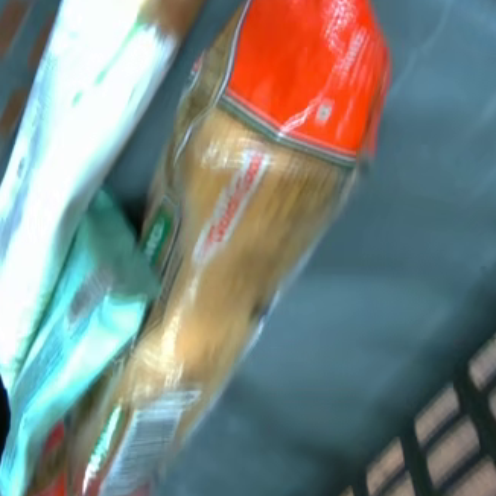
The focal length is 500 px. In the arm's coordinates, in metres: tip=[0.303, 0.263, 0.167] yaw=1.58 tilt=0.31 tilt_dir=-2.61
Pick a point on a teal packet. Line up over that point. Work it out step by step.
Teal packet: at (108, 286)
Where the gripper would land: (302, 257)
Gap right in the picture ≈ -0.078 m
Gap up in the picture ≈ -0.013 m
Picture right, in the arm's axes = (cos(yaw), sin(yaw)) = (cos(1.58), sin(1.58)) = (-0.009, 1.000)
Picture up, in the arm's axes = (-sin(yaw), cos(yaw)) = (-1.000, -0.009)
Move = gap right × picture right + gap up × picture up = -0.078 × (-0.009, 1.000) + (-0.013) × (-1.000, -0.009) = (0.014, -0.078) m
New position = tip + move = (0.303, 0.263) + (0.014, -0.078) = (0.317, 0.185) m
Distance to move = √(0.014² + (-0.078)²) = 0.079 m
Lined up before moving (within 0.02 m)? 0.079 ≥ 0.02, so no
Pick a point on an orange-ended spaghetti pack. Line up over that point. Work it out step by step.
Orange-ended spaghetti pack: at (270, 148)
Where the gripper would land: (302, 257)
Gap right in the picture ≈ -0.012 m
Gap up in the picture ≈ 0.044 m
Picture right, in the arm's axes = (cos(yaw), sin(yaw)) = (cos(1.58), sin(1.58)) = (-0.009, 1.000)
Picture up, in the arm's axes = (-sin(yaw), cos(yaw)) = (-1.000, -0.009)
Move = gap right × picture right + gap up × picture up = -0.012 × (-0.009, 1.000) + 0.044 × (-1.000, -0.009) = (-0.044, -0.012) m
New position = tip + move = (0.303, 0.263) + (-0.044, -0.012) = (0.259, 0.251) m
Distance to move = √((-0.044)² + (-0.012)²) = 0.046 m
Lined up before moving (within 0.02 m)? 0.046 ≥ 0.02, so no
